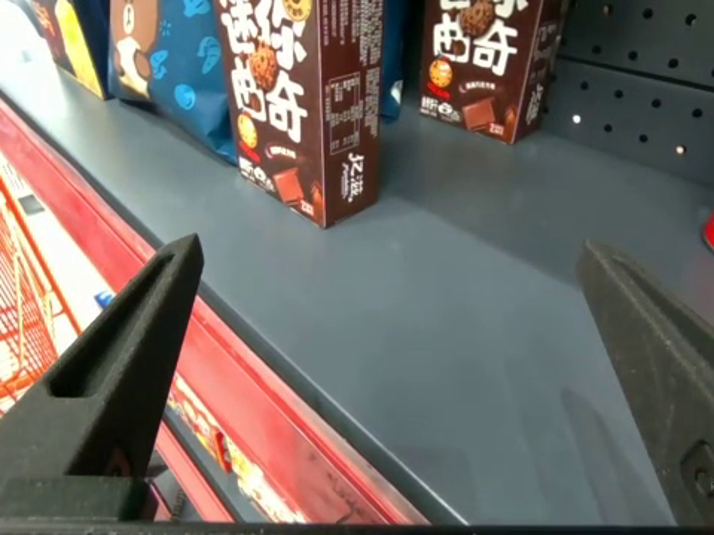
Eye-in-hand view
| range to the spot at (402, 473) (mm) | 174 |
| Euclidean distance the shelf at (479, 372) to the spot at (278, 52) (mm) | 189 |
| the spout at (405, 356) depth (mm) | no spout in this image |
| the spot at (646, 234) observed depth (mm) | 286 |
